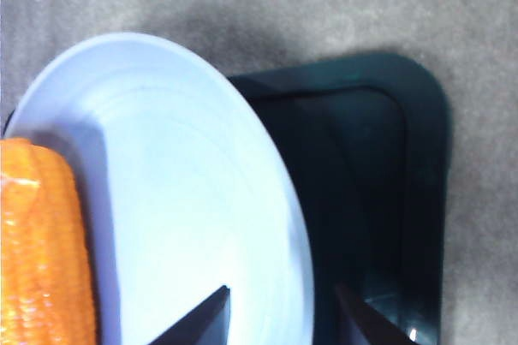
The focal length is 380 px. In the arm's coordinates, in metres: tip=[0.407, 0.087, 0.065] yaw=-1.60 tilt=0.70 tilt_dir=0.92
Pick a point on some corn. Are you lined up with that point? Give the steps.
Corn: pixel (48, 342)
Going straight down, the gripper lands at: (293, 293)
Gap right in the picture ≈ -0.119 m
Gap up in the picture ≈ -0.034 m
Picture right, in the arm's axes = (cos(yaw), sin(yaw)) = (cos(-1.60), sin(-1.60)) = (-0.029, -1.000)
Picture up, in the arm's axes = (-sin(yaw), cos(yaw)) = (1.000, -0.029)
Move = gap right × picture right + gap up × picture up = -0.119 × (-0.029, -1.000) + (-0.034) × (1.000, -0.029) = (-0.031, 0.120) m
Target = tip + move = (0.407, 0.087) + (-0.031, 0.120) = (0.376, 0.207) m
Length of the move = √((-0.031)² + 0.120²) = 0.124 m
Lined up (within 0.02 m)? 0.124 ≥ 0.02, so no
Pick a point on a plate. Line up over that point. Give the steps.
Plate: pixel (191, 205)
Going straight down, the gripper lands at: (293, 293)
Gap right in the picture ≈ -0.061 m
Gap up in the picture ≈ 0.029 m
Picture right, in the arm's axes = (cos(yaw), sin(yaw)) = (cos(-1.60), sin(-1.60)) = (-0.029, -1.000)
Picture up, in the arm's axes = (-sin(yaw), cos(yaw)) = (1.000, -0.029)
Move = gap right × picture right + gap up × picture up = -0.061 × (-0.029, -1.000) + 0.029 × (1.000, -0.029) = (0.031, 0.060) m
Target = tip + move = (0.407, 0.087) + (0.031, 0.060) = (0.438, 0.147) m
Length of the move = √(0.031² + 0.060²) = 0.068 m
Lined up to begin with (within 0.02 m)? 0.068 ≥ 0.02, so no
